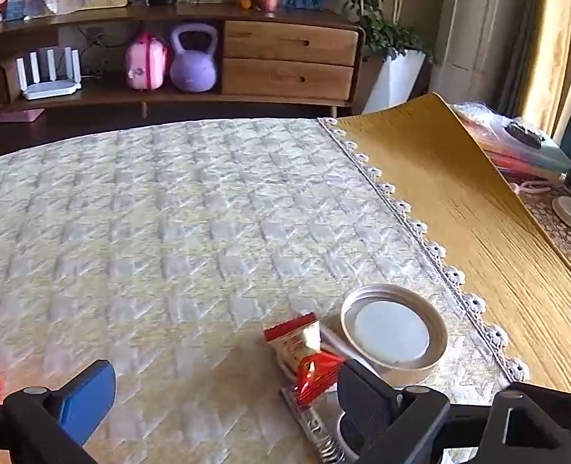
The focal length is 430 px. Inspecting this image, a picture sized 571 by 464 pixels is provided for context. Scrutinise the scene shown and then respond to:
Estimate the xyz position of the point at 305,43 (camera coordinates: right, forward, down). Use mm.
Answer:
(90, 1475, -695)

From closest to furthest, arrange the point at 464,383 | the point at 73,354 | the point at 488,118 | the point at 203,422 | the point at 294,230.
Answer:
the point at 203,422
the point at 73,354
the point at 464,383
the point at 294,230
the point at 488,118

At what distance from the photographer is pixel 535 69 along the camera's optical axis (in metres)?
1.318

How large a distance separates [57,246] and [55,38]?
1.529 m

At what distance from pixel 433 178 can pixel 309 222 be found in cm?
20.5

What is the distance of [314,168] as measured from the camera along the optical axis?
1.541 ft

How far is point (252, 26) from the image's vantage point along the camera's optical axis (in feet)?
4.627

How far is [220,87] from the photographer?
1.542 meters

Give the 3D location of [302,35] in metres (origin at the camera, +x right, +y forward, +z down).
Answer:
(0.080, 1.459, -0.719)

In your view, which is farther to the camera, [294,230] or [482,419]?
[294,230]

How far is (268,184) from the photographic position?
43.4 cm

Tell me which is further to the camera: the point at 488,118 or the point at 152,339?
the point at 488,118

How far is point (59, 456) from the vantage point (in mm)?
60

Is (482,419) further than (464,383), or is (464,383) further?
(464,383)

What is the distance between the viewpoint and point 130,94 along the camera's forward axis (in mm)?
1500

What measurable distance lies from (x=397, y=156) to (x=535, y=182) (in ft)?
0.745

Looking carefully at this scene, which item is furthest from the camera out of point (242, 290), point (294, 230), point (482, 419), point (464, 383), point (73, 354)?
point (294, 230)

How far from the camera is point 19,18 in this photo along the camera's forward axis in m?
1.385

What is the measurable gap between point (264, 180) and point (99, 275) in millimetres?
200

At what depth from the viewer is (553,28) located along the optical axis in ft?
4.006

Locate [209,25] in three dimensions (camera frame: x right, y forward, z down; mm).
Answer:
(-256, 1429, -763)

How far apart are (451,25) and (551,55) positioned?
43.6 cm

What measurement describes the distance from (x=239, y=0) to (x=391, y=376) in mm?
1613
